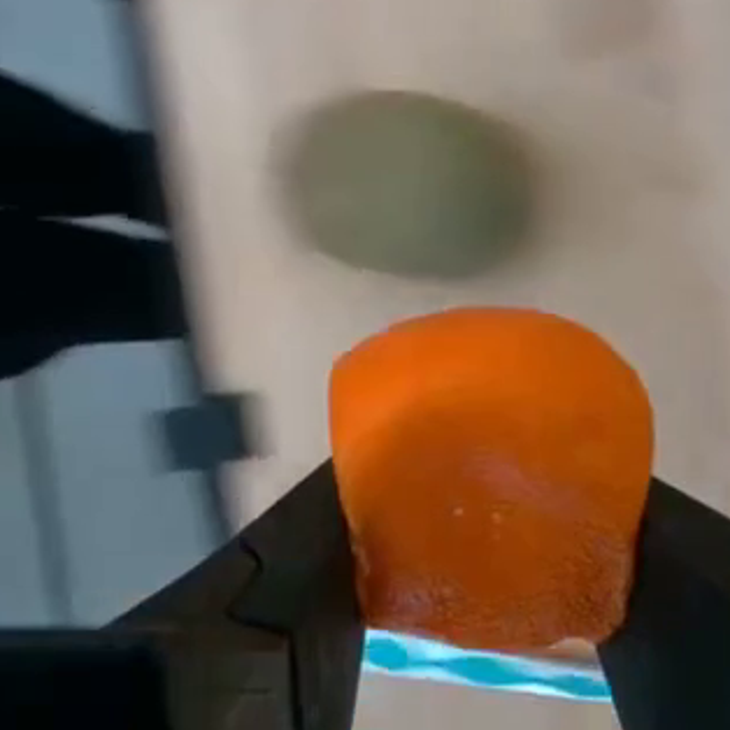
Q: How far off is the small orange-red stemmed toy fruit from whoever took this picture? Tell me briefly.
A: It's roughly 77 millimeters from the lens.
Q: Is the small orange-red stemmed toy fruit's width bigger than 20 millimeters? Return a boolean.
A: True
